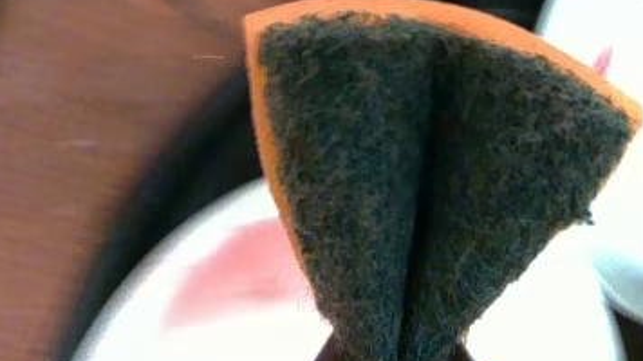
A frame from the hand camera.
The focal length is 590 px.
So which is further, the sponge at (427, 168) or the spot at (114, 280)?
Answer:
The spot at (114, 280)
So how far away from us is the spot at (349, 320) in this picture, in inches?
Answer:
About 3.0 in
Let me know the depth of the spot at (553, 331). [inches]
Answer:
About 8.5 in
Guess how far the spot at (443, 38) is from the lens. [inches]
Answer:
About 3.0 in
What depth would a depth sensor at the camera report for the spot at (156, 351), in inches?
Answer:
About 7.2 in
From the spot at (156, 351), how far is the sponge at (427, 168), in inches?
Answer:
About 5.2 in
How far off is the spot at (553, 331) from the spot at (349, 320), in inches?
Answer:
About 6.7 in
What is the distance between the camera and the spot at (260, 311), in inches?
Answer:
About 7.6 in
